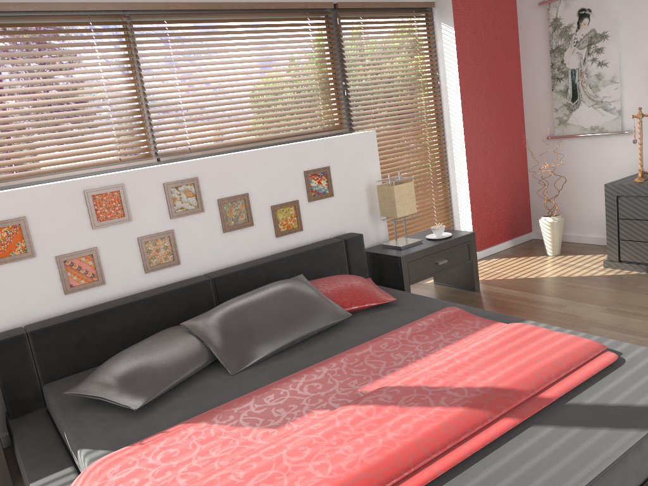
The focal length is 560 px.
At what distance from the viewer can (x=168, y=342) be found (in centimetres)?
251

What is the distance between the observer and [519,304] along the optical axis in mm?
3578

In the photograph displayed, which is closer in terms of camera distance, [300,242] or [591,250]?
[300,242]

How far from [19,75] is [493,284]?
3227 mm

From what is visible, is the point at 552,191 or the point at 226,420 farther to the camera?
the point at 552,191

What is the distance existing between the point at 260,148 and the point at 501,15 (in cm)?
251

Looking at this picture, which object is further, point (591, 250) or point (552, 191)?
point (552, 191)

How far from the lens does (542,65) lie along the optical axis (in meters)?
4.69

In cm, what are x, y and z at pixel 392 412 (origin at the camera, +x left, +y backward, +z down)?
(-22, -181, 55)

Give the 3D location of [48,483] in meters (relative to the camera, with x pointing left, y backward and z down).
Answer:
(0.99, -2.01, 0.86)

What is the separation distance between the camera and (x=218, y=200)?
323cm

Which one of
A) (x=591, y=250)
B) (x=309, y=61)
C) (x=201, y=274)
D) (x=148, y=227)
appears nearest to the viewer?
(x=148, y=227)

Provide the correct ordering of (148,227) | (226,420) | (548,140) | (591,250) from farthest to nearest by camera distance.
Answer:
(548,140) > (591,250) > (148,227) > (226,420)

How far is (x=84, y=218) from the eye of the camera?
2834 mm

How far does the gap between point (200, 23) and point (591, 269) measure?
316cm

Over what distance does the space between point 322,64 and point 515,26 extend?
1936 mm

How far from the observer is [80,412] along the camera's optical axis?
2252mm

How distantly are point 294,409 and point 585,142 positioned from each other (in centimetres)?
368

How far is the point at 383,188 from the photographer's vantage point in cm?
370

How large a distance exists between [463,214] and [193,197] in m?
2.47

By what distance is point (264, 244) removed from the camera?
3.44m

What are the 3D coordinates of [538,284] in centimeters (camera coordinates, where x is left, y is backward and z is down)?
(-149, -390, 29)

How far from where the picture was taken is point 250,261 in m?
3.31
